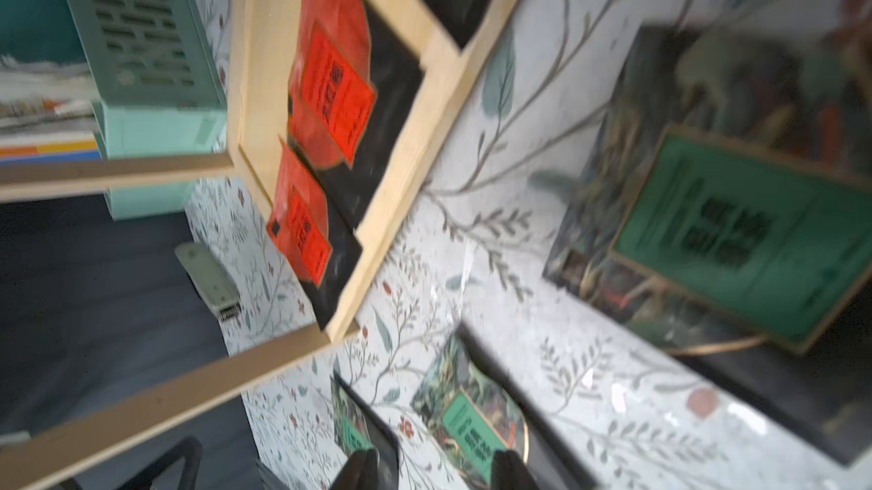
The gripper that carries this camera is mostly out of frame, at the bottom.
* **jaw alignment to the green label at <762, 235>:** 8.0 cm to the right; 5.5 cm up
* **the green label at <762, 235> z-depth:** 8.7 cm
